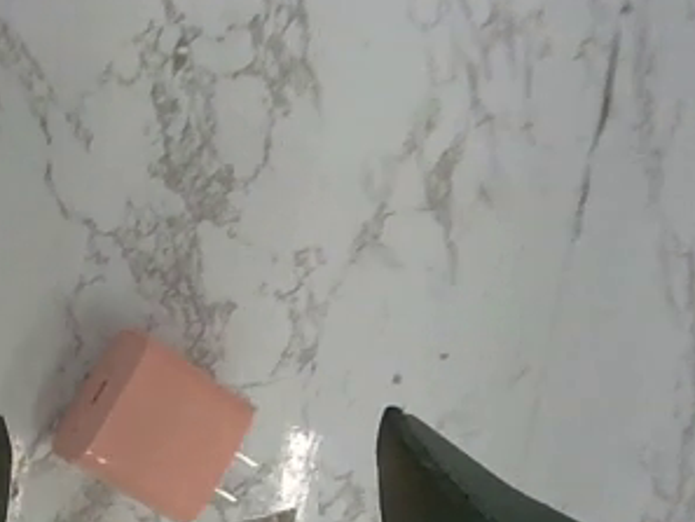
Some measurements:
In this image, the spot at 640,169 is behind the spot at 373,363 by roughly 81 mm.
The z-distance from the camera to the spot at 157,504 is 252 mm.
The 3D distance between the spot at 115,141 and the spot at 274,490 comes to 126 mm.
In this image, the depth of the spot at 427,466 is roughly 119 mm.
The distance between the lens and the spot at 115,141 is 270 mm.
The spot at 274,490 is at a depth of 304 mm.
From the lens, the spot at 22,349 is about 253 mm away.
